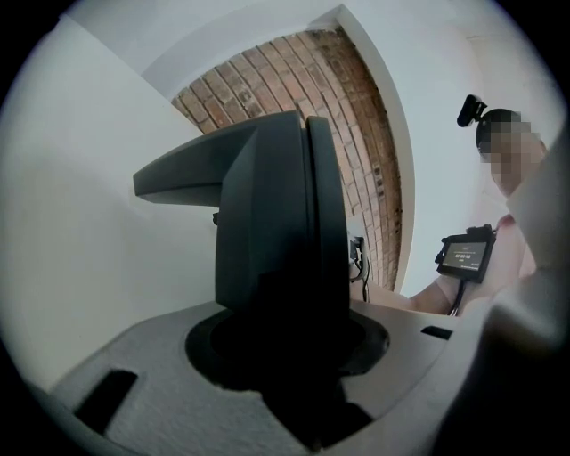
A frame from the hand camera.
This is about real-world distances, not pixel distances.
Straight-line distance, the spot at (280, 181) to the spot at (370, 200): 755 mm.
Between the spot at (401, 202) and the spot at (394, 161), the one lying at greater depth is the spot at (401, 202).
Measured from the camera, the spot at (280, 181) is 74 mm away.
In this image, the depth of the spot at (386, 159) is roughly 551 mm.
Along the viewing axis, the spot at (384, 281) lies beyond the spot at (368, 186) by 520 mm.
The vector from the spot at (394, 161) to the spot at (368, 186) has a length of 220 mm.
In this image, the depth of the spot at (370, 200) is roughly 654 mm.
